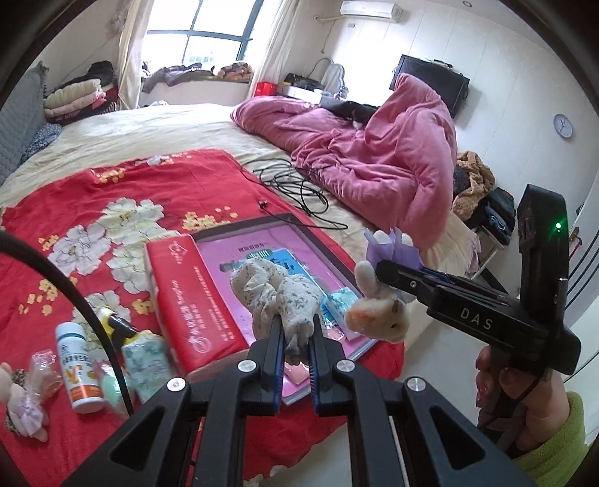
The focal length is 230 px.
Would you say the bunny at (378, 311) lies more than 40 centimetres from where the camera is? no
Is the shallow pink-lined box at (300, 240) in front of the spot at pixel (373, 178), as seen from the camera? yes
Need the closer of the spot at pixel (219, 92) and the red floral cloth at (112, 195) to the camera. red floral cloth at (112, 195)
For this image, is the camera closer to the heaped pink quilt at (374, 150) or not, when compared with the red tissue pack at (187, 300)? no
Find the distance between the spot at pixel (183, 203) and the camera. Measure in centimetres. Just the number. 45.6
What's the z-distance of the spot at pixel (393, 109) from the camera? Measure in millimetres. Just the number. 575
